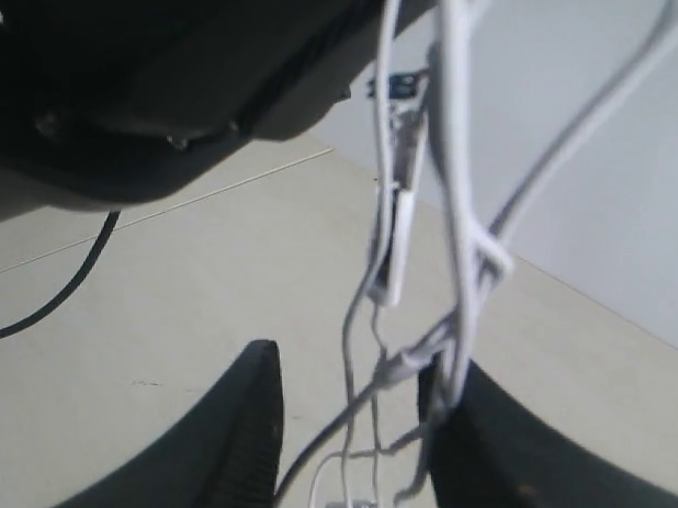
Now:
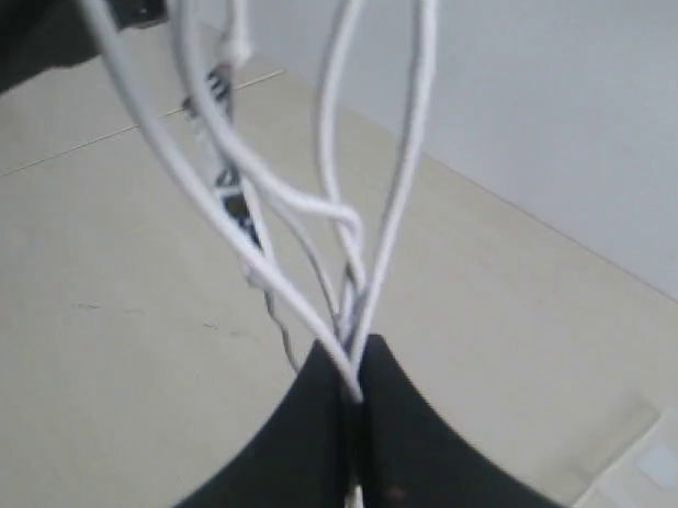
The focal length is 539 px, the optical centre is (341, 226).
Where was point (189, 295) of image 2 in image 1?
hidden
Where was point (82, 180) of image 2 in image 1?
[141, 252]
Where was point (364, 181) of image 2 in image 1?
[415, 257]
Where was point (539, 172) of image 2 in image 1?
[596, 253]
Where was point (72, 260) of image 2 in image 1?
[131, 332]
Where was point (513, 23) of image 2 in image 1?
[569, 110]
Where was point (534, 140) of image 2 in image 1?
[591, 222]
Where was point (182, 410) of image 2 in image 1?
hidden
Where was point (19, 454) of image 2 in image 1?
out of view
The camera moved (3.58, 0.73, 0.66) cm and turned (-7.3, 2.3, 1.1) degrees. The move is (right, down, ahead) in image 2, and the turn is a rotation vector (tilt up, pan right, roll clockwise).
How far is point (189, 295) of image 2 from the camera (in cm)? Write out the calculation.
In image 1: hidden, so can't triangulate
Depth by eye: about 52.6 cm
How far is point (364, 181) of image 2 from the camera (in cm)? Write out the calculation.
In image 1: (415, 257)
Lens distortion: small
Corrected for the turn = (415, 257) rotated by (7.3, -2.3, -1.1) degrees = (393, 187)
Parallax in x = 393 - 364 = 29 px
Pixels from centre = 393 - 341 = 52 px
Depth = (focal length * move right - pixels from centre * move ahead) / parallax = (539 * 3.58 - 52 * 0.66) / 29 = (1929.62 - 34.32) / 29 = 1895.3 / 29 = 65.4 cm
